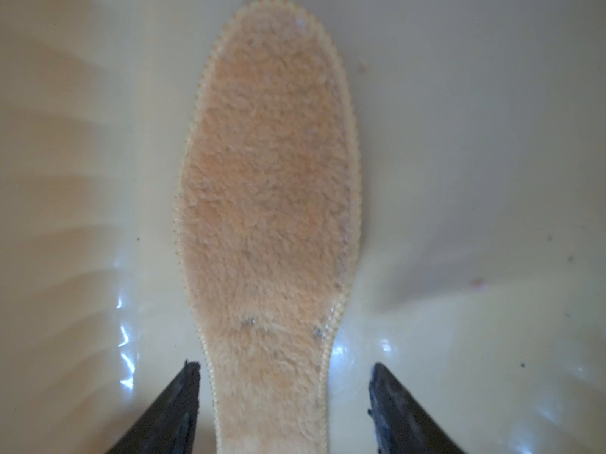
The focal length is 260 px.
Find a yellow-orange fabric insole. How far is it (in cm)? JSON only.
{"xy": [269, 201], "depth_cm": 10.3}
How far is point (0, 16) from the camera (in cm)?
7.7
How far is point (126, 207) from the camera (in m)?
0.119
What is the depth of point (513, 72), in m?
0.083
